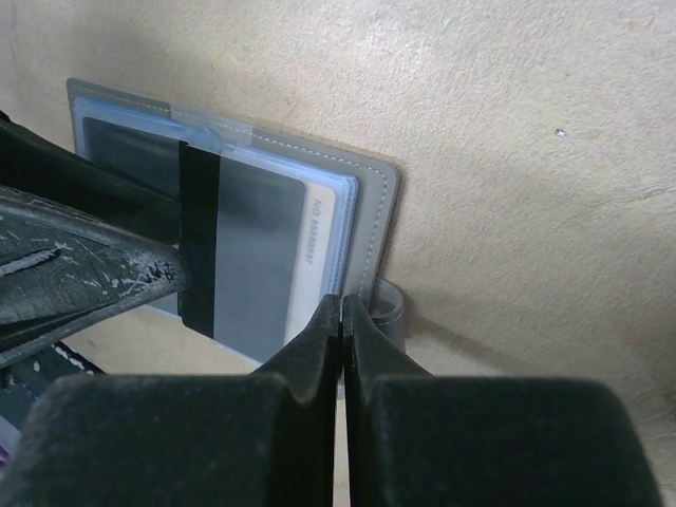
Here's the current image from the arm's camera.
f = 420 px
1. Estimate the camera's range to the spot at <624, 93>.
About 0.105 metres.
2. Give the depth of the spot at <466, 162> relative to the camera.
About 0.128 metres.
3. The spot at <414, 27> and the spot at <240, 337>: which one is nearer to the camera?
The spot at <414, 27>.
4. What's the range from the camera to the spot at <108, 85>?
About 0.184 metres.
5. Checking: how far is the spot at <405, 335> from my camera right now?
About 0.159 metres.
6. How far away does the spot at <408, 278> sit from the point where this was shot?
About 0.151 metres.
